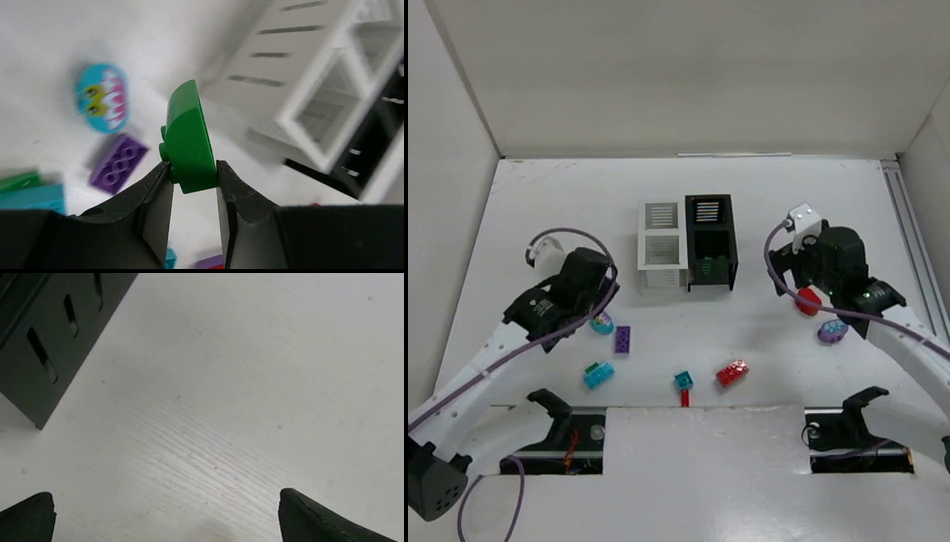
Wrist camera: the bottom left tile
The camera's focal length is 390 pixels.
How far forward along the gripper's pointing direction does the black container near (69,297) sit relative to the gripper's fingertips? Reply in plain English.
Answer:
Along the gripper's pointing direction, the black container near (69,297) lies ahead of the fingertips by 12.5 cm.
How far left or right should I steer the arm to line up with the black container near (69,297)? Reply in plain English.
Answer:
The left-right offset of the black container near (69,297) with respect to the end effector is 5.6 cm left.
